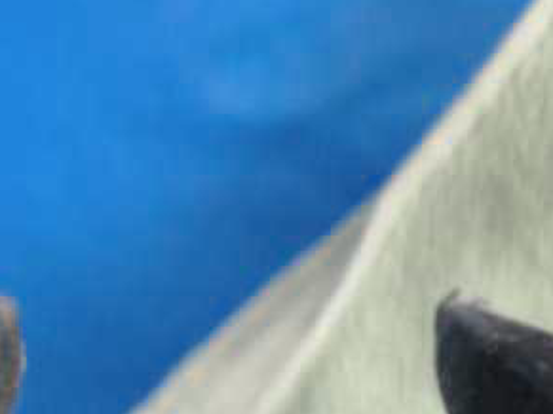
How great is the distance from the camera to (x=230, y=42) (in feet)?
0.848

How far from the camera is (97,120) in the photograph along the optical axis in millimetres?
258

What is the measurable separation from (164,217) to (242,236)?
17 mm

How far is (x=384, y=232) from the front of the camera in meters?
0.234

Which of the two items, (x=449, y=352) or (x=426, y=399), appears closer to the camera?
(x=449, y=352)

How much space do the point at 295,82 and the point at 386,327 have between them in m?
0.057

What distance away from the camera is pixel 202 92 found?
25.6 centimetres

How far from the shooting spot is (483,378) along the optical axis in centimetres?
14.3

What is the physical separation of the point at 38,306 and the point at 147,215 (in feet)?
0.097

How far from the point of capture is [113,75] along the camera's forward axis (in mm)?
261

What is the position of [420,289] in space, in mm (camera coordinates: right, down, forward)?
(27, 16, 231)

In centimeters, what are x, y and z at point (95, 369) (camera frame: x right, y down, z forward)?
(-3.7, 3.3, 24.4)

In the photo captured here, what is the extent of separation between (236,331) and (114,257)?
31 millimetres

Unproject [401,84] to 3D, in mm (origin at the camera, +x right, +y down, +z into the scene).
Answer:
(25, -25, 250)

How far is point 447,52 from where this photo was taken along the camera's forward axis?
9.84 inches

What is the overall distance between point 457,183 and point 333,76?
3.7 centimetres

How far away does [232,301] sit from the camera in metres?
0.243

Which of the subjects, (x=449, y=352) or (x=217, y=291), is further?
(x=217, y=291)

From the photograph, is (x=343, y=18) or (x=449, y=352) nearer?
(x=449, y=352)

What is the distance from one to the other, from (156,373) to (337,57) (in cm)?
7.5

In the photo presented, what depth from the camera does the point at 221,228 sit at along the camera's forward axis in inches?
9.75
